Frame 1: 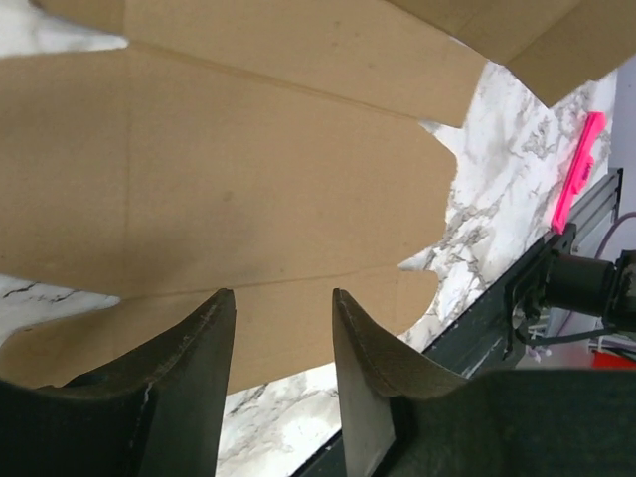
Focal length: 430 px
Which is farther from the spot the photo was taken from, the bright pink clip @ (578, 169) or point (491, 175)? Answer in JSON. {"value": "bright pink clip @ (578, 169)"}
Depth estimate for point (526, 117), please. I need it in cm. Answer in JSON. {"value_cm": 40.5}
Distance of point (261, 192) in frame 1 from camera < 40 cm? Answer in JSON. {"value": true}
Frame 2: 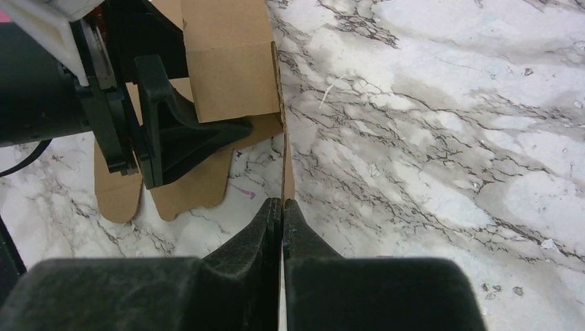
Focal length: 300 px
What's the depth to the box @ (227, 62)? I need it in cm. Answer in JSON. {"value_cm": 16.3}
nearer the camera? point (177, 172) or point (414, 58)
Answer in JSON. {"value": "point (177, 172)"}
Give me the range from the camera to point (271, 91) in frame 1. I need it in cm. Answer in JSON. {"value_cm": 19.1}
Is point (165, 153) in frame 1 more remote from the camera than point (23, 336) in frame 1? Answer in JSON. {"value": true}
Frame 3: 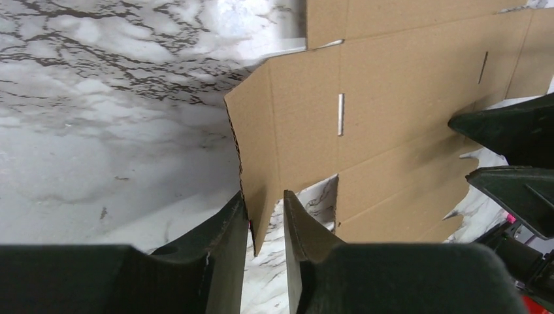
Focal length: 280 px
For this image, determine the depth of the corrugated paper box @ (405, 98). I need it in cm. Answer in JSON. {"value_cm": 21.6}
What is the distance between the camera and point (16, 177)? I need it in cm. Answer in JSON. {"value_cm": 11.0}
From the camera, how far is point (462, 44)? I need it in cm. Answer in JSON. {"value_cm": 22.8}
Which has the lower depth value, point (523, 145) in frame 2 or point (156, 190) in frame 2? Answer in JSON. {"value": "point (523, 145) in frame 2"}
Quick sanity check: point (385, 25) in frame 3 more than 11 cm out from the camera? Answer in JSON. {"value": true}
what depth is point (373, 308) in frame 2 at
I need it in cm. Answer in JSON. {"value_cm": 3.0}
